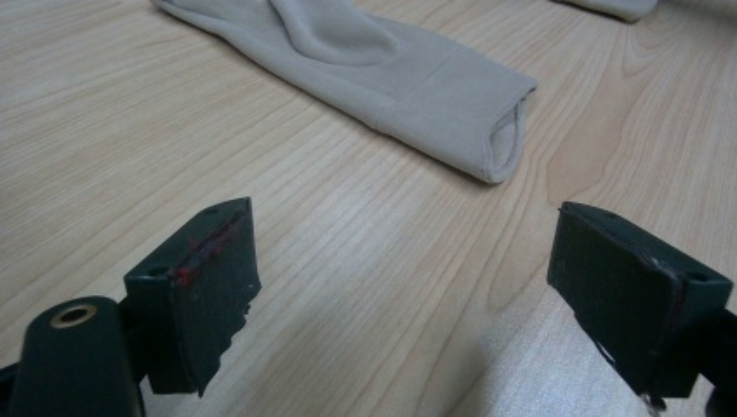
Input: Give me the depth of the point at (426, 86).
Output: 20.4 cm
Input: Please give distance of the point at (426, 86) from the point at (584, 171).
Output: 9.0 cm
Input: The point at (536, 165) vs the point at (584, 325): how much deeper into the scene is the first?
Output: 8.5 cm
